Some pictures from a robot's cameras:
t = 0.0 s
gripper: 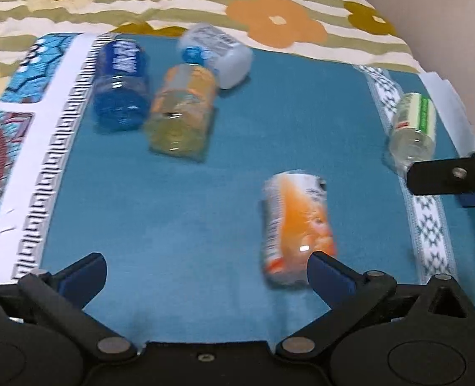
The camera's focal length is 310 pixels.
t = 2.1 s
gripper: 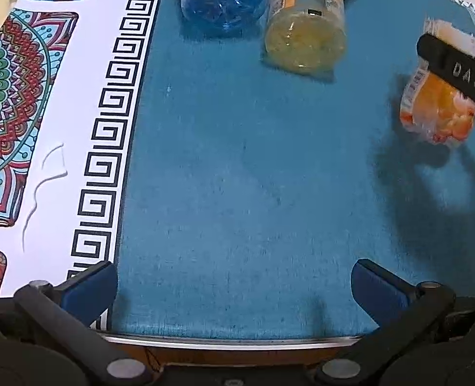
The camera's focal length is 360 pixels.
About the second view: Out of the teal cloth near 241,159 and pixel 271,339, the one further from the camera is the teal cloth near 241,159.
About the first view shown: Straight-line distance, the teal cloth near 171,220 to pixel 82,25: sixty-nine centimetres.
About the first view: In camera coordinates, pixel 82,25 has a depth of sixty-six centimetres.
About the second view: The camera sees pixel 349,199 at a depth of twenty-three centimetres.
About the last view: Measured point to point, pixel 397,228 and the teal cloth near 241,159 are twelve centimetres apart.
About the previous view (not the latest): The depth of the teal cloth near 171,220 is twenty-eight centimetres.
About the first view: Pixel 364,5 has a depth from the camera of ninety-five centimetres.
